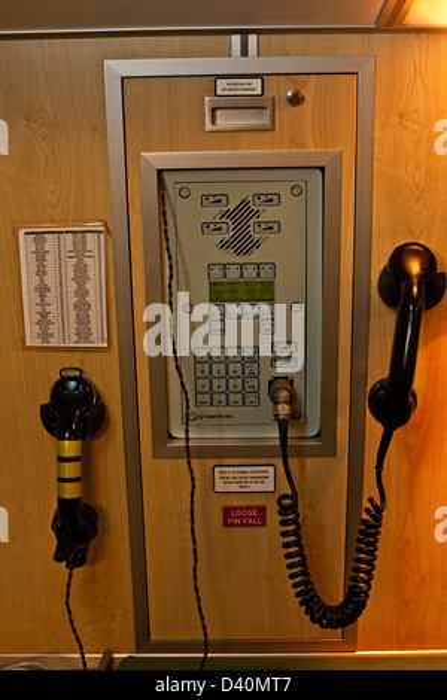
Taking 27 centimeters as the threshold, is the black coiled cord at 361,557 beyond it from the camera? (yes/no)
yes
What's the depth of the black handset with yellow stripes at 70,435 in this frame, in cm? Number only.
61
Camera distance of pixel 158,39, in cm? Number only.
58
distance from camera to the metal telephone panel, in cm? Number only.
62
